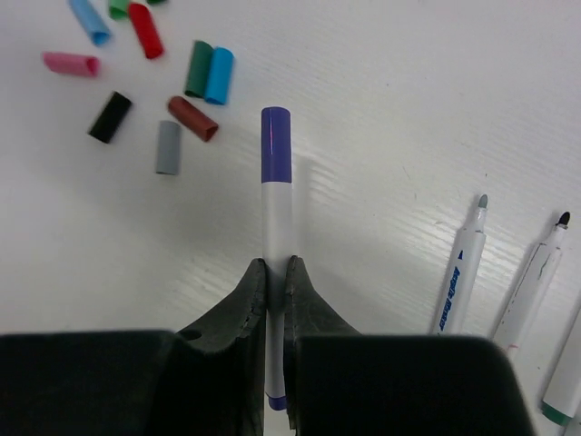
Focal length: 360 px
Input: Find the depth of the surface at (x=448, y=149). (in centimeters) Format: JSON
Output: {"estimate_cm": 19.0}
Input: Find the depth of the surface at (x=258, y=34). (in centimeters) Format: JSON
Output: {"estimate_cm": 20.6}
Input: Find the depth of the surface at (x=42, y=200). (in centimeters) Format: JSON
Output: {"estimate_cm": 22.1}
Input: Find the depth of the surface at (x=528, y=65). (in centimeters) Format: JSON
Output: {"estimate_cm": 18.6}
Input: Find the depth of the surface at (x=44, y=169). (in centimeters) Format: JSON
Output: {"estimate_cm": 22.1}
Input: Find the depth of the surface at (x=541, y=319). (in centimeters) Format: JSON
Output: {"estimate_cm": 18.1}
